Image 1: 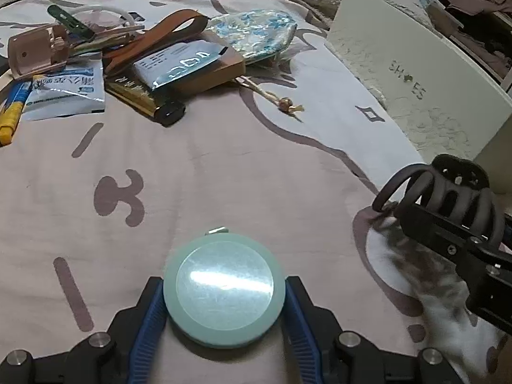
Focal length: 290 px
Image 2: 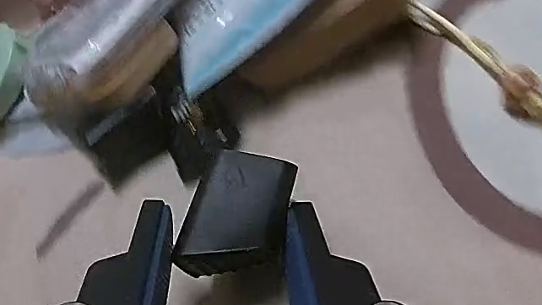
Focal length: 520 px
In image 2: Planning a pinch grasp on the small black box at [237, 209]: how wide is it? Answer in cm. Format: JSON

{"value_cm": 2.1}

